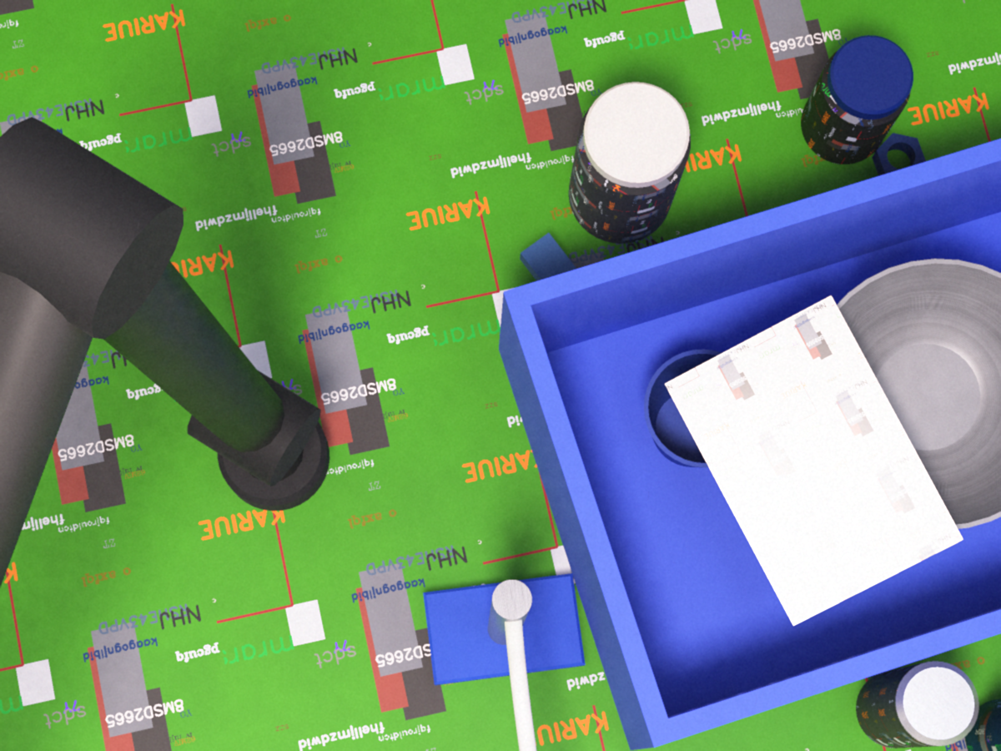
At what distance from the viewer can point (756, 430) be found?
1.232m

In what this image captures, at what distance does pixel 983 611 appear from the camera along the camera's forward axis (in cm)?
134.8

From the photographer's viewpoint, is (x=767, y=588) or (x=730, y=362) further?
(x=767, y=588)

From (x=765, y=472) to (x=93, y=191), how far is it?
0.643m

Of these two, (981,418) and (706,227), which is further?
(706,227)

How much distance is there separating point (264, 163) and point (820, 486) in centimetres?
48.0

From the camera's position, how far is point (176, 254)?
1392mm

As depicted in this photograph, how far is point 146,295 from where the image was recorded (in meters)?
0.732

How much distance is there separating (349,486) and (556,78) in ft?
1.125

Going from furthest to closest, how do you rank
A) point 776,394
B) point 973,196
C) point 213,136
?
point 213,136
point 973,196
point 776,394

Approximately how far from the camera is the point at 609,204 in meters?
1.309

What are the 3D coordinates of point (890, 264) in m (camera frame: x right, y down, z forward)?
(0.286, -0.081, 1.398)

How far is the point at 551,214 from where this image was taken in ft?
4.607

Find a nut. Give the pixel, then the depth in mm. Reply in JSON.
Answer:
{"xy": [898, 144], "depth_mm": 1408}

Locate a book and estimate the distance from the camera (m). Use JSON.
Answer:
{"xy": [813, 461], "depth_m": 1.227}

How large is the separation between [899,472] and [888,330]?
4.75 inches

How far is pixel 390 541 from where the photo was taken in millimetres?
1353

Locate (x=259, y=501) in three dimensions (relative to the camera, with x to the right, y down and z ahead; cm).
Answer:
(-16.8, 8.8, 132.4)

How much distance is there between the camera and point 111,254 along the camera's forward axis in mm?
679
